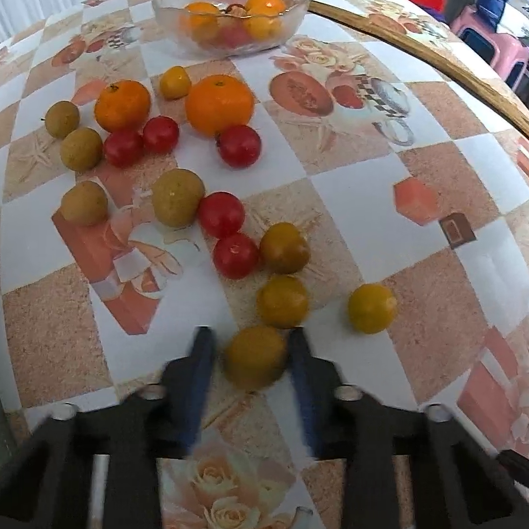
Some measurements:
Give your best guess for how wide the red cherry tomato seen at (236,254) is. That'd be about 19 millimeters.
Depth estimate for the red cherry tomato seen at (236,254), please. Depth: 123 millimeters.
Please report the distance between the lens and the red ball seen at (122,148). 147 millimeters from the camera.
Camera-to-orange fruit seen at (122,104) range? Close to 148 millimeters.
